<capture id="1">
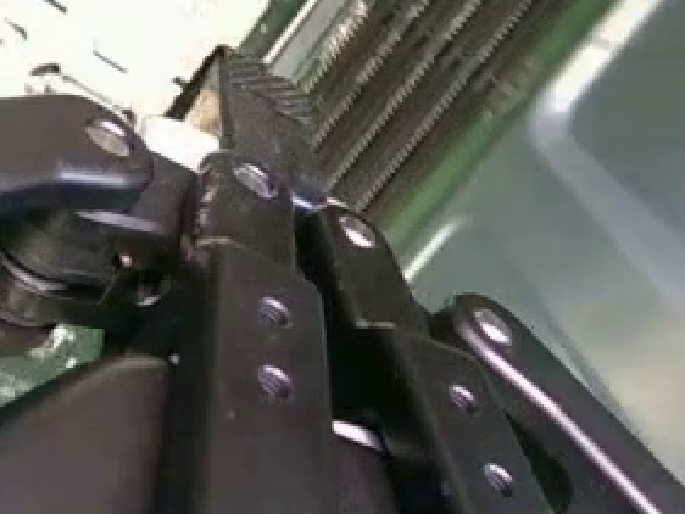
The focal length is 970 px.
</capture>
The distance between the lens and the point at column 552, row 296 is 21.0 centimetres.
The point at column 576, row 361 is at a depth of 19.6 centimetres.
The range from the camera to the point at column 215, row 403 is 8.0 centimetres.
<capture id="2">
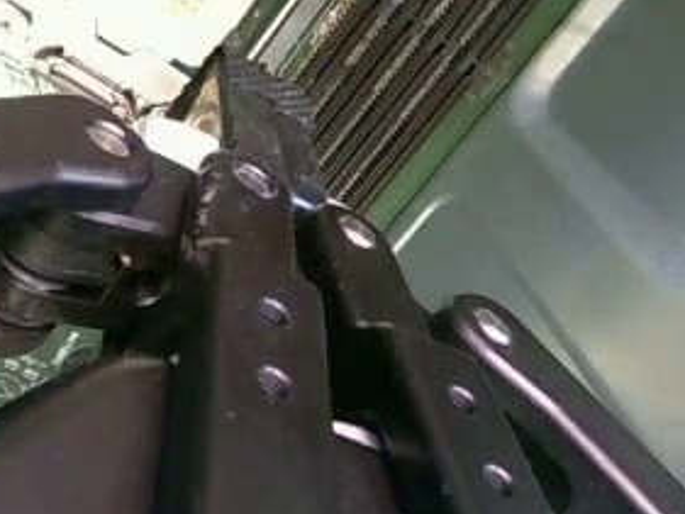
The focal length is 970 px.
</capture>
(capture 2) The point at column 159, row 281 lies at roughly 11.8 centimetres from the camera.
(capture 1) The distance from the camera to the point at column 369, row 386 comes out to 10.7 centimetres.
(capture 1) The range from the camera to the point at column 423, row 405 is 9.8 centimetres.
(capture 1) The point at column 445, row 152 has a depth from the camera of 24.7 centimetres.
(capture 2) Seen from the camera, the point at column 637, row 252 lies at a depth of 19.9 centimetres.
